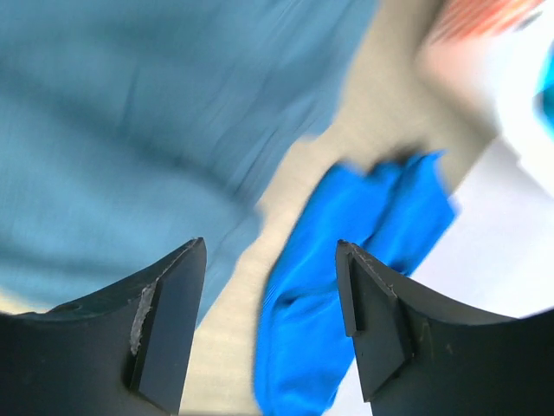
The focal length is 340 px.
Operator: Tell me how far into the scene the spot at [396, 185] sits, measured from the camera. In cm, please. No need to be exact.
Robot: Roughly 28 cm.
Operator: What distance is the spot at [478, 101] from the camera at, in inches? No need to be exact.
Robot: About 9 in.
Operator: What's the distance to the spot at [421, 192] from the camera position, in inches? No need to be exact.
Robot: That's 11 in.
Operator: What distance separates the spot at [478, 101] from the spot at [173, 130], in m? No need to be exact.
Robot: My estimate is 0.20 m.
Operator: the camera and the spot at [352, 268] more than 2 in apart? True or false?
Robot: True
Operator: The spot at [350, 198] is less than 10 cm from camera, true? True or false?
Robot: False
